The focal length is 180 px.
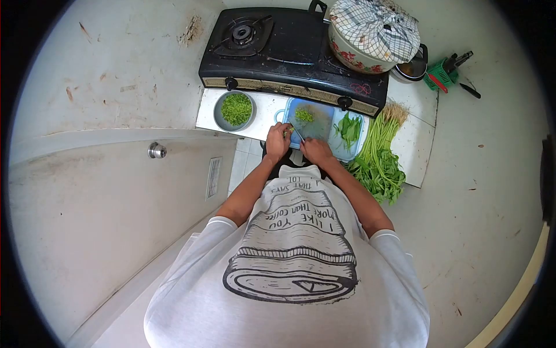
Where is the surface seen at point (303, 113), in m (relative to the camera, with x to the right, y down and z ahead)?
(0.079, -0.247, 0.621)

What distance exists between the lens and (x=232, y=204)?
40.5 cm

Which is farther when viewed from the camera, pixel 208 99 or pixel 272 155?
pixel 208 99

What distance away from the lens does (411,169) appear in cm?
64.2

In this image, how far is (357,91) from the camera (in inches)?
19.93

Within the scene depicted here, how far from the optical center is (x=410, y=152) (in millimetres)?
630

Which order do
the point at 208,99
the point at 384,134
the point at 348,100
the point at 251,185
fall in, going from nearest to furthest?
the point at 251,185, the point at 348,100, the point at 384,134, the point at 208,99

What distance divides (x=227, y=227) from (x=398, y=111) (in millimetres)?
721

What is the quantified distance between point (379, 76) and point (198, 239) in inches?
28.04

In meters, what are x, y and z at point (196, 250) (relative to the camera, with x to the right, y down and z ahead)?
(-0.145, 0.118, 0.262)

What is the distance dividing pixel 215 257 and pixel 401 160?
0.768 meters

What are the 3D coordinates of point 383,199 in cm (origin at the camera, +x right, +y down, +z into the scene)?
(43.9, 8.1, 68.2)

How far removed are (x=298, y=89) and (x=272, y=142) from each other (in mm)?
211

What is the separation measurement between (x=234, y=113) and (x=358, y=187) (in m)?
0.516

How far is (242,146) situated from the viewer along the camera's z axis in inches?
60.99

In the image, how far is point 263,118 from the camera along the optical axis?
0.681 m

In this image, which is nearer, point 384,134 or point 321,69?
point 321,69

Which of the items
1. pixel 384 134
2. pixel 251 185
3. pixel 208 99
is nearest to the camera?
pixel 251 185

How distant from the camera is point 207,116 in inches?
27.75

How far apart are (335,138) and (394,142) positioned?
10.68 inches

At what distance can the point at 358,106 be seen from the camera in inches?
22.03

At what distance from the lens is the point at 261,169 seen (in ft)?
1.696

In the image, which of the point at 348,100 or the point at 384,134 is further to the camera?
the point at 384,134
